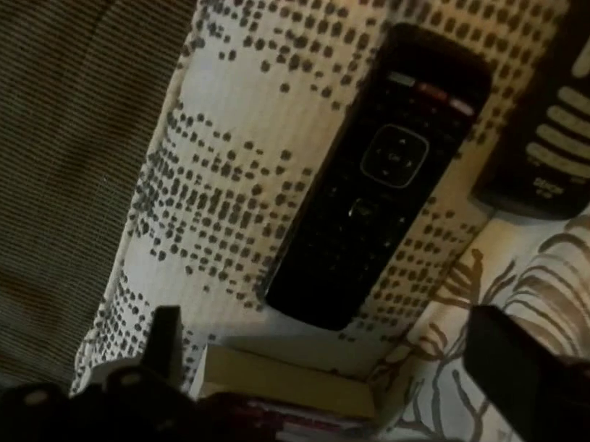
Prompt: If this photo were rotated 90 degrees counterclockwise, would the shorter remote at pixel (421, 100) end up nearer the bottom or top?
Response: Top.

Prompt: Should a planner that only sees the right half of the picture be able to grasp the shorter remote?
Response: Yes.

